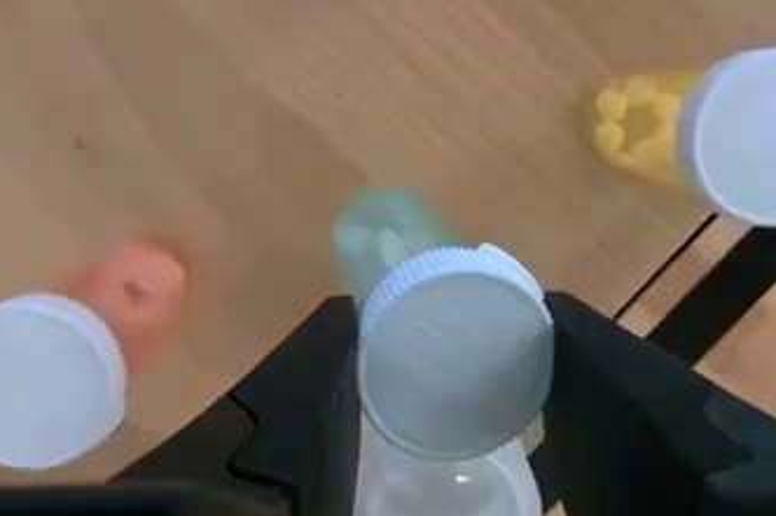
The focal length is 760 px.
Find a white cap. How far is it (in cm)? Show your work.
Location: (31, 360)
Endpoints: (6, 303), (59, 462)
Size in the image = √((59 - 6)² + (462 - 303)²) = 168 px
True size ≈ 2.6 cm
Distance from the camera = focal length · true size / size in the image = 760 · 2.6 / 168 = 11.8 cm
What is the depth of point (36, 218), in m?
0.171
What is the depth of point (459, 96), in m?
0.171
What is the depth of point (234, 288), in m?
0.175
